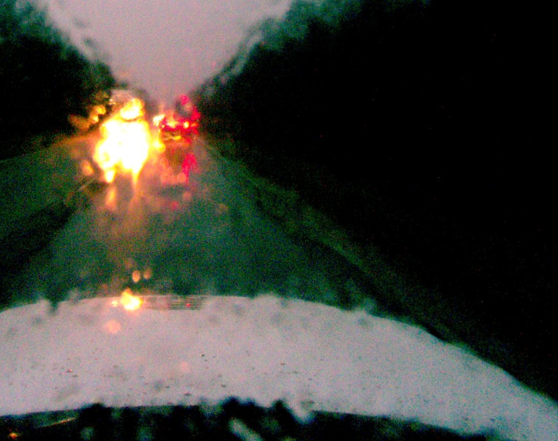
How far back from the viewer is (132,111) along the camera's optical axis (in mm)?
38419

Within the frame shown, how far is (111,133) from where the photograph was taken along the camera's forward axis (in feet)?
125

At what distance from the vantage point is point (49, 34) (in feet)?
105

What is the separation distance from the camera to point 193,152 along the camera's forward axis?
74.8 feet

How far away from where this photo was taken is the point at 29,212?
718 centimetres

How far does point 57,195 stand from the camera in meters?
8.86

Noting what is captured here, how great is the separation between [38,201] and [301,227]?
15.1 feet

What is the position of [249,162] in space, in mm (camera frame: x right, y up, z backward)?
(-805, 1585, -13993)

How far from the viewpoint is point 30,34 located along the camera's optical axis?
3152 centimetres

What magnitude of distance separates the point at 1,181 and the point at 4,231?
534 centimetres

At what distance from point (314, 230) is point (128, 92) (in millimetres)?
36575

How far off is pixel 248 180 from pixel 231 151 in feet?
28.3

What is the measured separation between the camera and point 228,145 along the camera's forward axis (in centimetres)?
2272

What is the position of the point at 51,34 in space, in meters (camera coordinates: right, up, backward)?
(-16.65, 13.32, -31.70)

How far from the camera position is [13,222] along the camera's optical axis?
6627 mm

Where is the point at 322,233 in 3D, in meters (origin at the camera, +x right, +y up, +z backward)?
(0.54, -0.14, -6.80)
